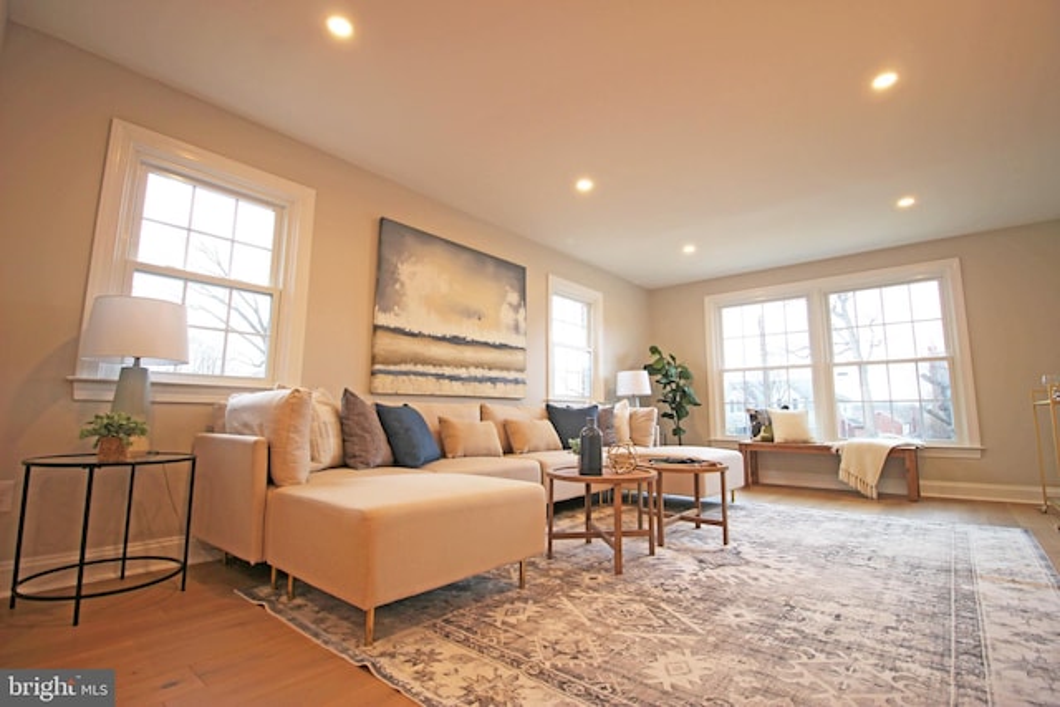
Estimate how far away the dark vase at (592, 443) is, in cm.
258.0
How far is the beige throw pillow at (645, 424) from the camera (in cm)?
482.0
